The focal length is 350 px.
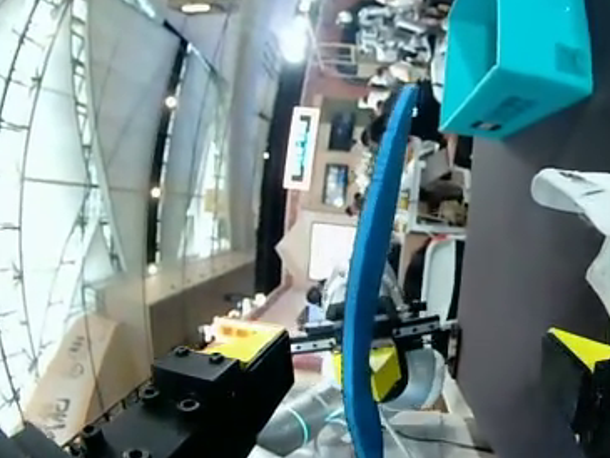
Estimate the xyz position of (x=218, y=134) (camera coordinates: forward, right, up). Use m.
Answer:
(6.335, -1.703, 1.690)

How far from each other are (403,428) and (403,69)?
4641 millimetres

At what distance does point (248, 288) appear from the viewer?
285.69 inches

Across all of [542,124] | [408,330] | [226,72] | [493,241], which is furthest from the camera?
[226,72]

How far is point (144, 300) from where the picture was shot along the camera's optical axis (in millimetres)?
5342

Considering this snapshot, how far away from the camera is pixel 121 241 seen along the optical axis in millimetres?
5007

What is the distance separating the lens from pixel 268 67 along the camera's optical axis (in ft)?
20.187

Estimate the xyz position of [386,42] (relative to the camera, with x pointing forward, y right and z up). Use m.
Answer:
(4.230, 0.978, 2.537)

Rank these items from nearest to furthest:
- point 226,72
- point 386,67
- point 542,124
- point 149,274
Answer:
point 542,124 → point 386,67 → point 149,274 → point 226,72

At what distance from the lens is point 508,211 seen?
1.971ft

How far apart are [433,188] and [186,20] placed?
5556 millimetres

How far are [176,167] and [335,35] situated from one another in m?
3.581

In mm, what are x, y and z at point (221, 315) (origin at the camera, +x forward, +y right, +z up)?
(6585, -1686, -1627)

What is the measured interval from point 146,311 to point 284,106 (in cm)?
437.1

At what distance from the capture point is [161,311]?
5618mm

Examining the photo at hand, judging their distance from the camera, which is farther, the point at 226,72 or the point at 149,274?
the point at 226,72

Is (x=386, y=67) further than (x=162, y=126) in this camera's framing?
No

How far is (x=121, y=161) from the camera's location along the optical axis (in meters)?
4.940

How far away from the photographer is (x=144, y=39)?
4998 millimetres

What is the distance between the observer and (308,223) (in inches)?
242.51

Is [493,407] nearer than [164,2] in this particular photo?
Yes

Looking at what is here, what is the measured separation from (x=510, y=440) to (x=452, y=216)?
8.737 feet

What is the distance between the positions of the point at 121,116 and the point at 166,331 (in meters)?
3.487
